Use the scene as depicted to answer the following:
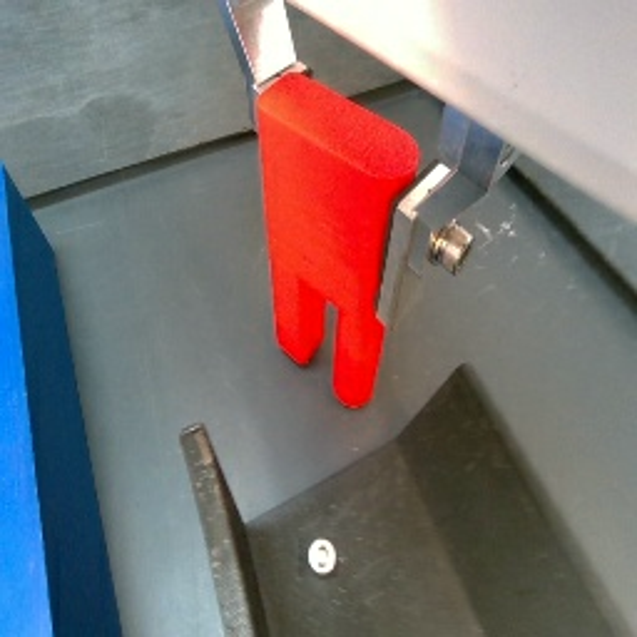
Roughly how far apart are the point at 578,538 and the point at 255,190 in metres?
0.23

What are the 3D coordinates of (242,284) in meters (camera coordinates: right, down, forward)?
(-0.040, -0.016, 0.228)

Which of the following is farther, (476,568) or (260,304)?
(260,304)

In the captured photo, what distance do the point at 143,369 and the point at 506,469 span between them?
0.17 meters

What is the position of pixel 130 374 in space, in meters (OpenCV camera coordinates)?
(-0.093, 0.021, 0.201)

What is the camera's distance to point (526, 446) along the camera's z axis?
0.18m

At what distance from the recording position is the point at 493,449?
14.2cm

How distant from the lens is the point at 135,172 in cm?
27.7

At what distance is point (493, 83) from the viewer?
6.6 cm

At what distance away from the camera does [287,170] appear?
0.421 ft

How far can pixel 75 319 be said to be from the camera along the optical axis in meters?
0.22

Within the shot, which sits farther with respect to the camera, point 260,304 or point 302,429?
point 260,304

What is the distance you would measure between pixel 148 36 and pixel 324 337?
20.2cm

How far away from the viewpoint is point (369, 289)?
0.431 feet

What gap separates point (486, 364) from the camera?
0.651ft

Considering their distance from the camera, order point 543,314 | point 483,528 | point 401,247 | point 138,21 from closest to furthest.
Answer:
1. point 401,247
2. point 483,528
3. point 543,314
4. point 138,21

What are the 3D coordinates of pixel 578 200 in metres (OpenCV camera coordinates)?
(0.159, -0.054, 0.229)

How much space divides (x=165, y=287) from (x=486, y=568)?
0.19 m

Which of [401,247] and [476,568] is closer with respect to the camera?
[401,247]

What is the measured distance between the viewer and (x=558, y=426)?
18.1 cm

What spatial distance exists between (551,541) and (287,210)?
0.395 feet

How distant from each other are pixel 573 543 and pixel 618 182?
0.10 metres

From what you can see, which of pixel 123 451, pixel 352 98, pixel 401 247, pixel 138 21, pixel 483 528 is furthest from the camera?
pixel 352 98
